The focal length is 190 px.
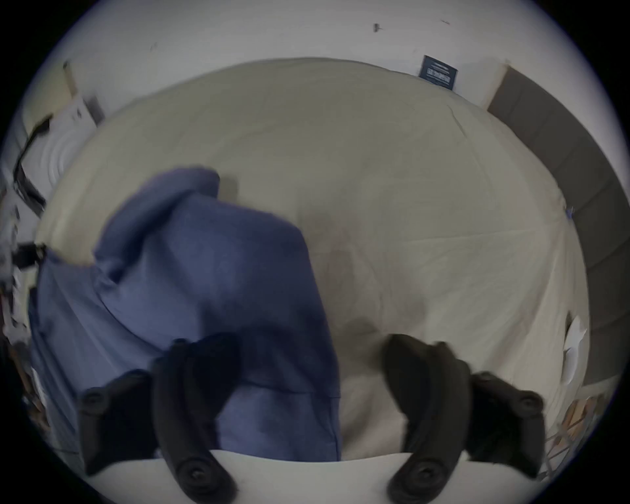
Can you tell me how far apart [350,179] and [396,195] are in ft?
0.122

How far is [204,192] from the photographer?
9.6cm

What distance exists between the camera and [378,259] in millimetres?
109

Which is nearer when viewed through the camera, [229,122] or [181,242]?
[181,242]

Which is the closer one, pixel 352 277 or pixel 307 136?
pixel 352 277

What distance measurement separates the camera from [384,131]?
0.537 feet

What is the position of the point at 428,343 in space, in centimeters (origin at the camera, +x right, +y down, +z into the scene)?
(6.9, 5.5, 9.2)

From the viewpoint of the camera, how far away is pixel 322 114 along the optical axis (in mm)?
170

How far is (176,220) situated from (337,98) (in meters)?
0.241

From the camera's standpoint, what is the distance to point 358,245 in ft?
0.367

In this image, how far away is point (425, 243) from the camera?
4.54 inches

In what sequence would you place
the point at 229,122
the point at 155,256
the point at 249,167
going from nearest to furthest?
the point at 155,256, the point at 249,167, the point at 229,122

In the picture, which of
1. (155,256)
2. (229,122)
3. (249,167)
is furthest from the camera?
(229,122)

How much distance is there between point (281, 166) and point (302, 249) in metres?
0.073

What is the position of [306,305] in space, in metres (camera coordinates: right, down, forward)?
(-0.005, 0.028, 0.096)

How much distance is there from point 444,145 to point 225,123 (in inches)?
10.20

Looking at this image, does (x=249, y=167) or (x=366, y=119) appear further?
(x=366, y=119)

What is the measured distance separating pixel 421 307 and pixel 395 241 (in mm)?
45

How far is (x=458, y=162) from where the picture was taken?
159 mm

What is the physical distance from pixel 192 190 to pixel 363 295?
117 millimetres

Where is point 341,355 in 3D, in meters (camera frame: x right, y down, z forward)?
(0.014, 0.056, 0.090)

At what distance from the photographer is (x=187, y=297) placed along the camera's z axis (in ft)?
0.260

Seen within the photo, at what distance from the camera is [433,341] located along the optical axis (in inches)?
3.60
